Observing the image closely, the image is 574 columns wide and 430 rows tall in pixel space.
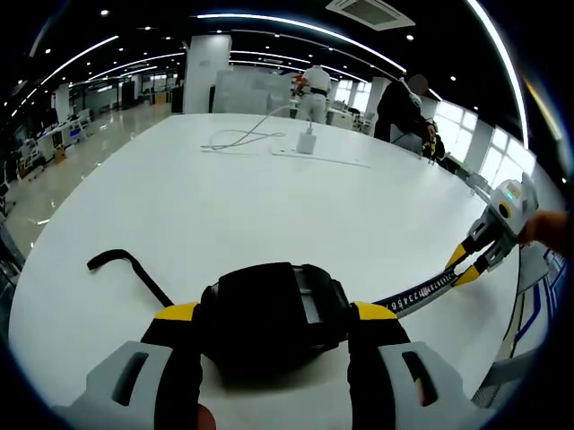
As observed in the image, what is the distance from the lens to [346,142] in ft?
2.339

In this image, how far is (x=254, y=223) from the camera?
0.236 meters

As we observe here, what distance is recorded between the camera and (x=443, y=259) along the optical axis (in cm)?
23.8

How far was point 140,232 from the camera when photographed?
0.186 meters

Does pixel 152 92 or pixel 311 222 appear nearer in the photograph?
pixel 311 222

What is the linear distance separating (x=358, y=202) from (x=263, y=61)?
6658mm

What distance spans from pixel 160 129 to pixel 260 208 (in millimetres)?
590

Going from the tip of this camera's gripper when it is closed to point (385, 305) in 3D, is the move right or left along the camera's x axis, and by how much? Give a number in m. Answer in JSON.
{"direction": "right", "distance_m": 0.099}

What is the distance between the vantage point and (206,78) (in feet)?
10.246

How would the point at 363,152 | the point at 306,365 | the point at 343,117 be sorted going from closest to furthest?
the point at 306,365 → the point at 363,152 → the point at 343,117

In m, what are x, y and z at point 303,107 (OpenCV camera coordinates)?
(0.302, -1.583, 2.354)

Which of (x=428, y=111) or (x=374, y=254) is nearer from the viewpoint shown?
(x=374, y=254)

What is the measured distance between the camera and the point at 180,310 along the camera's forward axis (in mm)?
84

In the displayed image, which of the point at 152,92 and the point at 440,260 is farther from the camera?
the point at 152,92

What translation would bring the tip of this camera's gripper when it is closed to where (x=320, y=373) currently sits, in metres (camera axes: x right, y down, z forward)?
(0.027, 0.063, -0.006)

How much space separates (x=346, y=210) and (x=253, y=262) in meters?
0.182

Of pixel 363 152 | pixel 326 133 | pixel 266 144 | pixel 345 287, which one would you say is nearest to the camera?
pixel 345 287

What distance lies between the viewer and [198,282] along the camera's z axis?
15.8 cm

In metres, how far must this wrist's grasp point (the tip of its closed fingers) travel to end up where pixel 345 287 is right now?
0.092

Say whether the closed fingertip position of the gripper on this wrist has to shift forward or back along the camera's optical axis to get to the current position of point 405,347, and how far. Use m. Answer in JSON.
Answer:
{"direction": "back", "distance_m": 0.064}

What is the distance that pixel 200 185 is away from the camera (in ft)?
0.929

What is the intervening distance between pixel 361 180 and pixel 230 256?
0.354 metres

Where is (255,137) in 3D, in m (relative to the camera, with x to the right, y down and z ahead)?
(-0.081, -0.243, 0.529)

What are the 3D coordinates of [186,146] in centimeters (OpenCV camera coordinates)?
(-24.1, -18.2, 41.3)

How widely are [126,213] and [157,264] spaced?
115 mm

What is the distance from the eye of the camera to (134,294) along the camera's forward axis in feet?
0.414

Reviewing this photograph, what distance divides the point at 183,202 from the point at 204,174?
9.1cm
